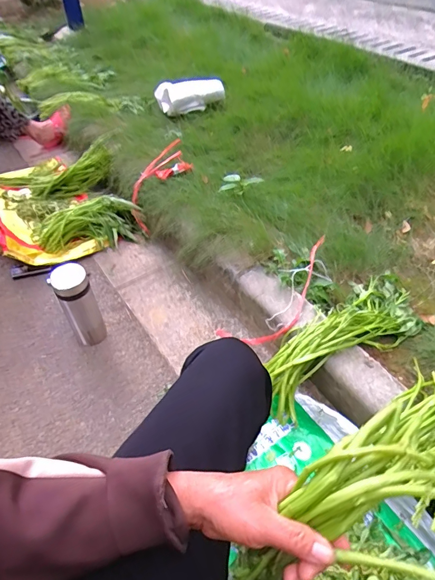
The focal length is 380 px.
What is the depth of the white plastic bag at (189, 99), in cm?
175.6
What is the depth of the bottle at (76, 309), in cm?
100.5
